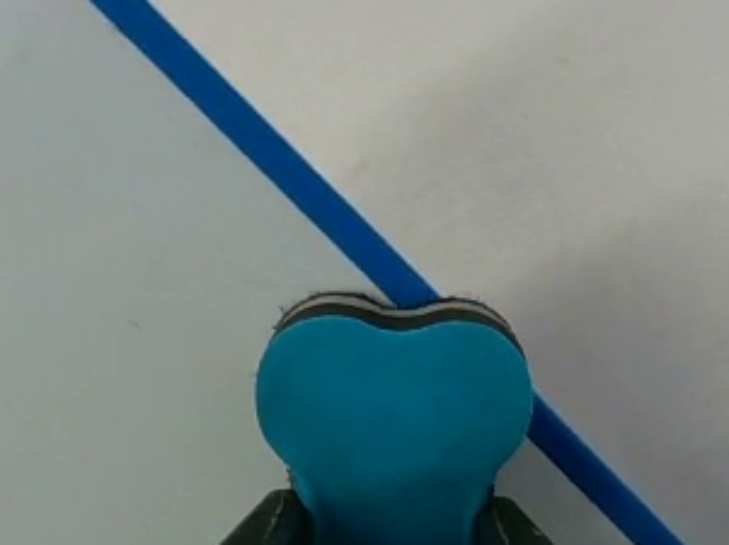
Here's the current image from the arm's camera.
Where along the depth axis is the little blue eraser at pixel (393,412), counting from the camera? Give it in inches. approx. 5.1 in
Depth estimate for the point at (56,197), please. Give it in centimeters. approx. 13.6 cm
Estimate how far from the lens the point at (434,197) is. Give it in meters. approx. 0.275 m
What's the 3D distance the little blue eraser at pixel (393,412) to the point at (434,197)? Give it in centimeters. approx. 15.2 cm
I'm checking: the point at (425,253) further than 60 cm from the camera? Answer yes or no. no
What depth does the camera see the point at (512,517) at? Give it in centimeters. approx. 12.6 cm
